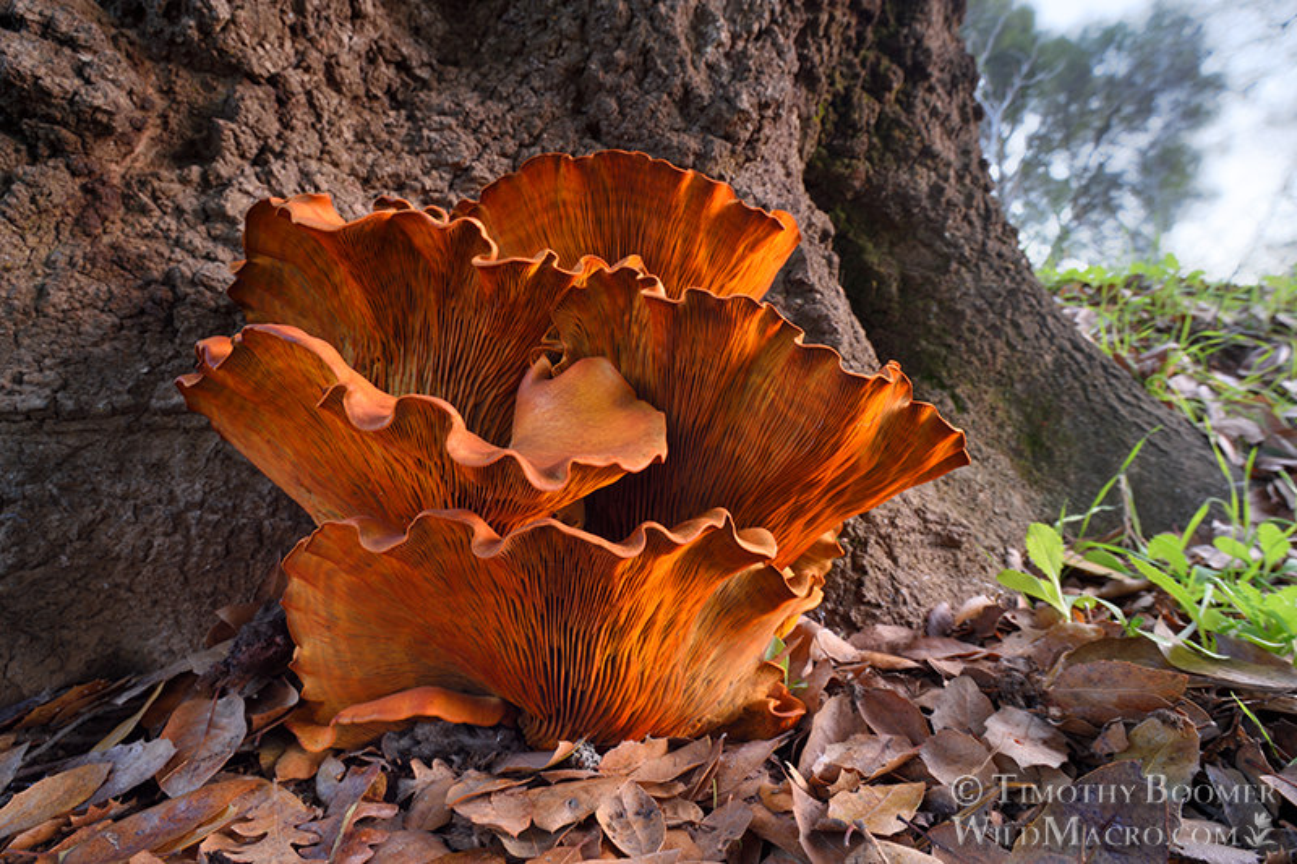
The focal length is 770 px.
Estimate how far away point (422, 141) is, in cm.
38.4
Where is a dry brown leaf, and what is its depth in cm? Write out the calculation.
Pixel: (1114, 691)
Endpoints: (1046, 692), (1184, 688)
Size in the image = √((1184 − 1046)² + (692 − 688)²) = 138 px
Physical size ≈ 5.1 cm
Distance = focal length × physical size ÷ size in the image = 770 × 5.1 ÷ 138 = 28.5 cm
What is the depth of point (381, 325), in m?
0.275
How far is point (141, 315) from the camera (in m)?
0.321
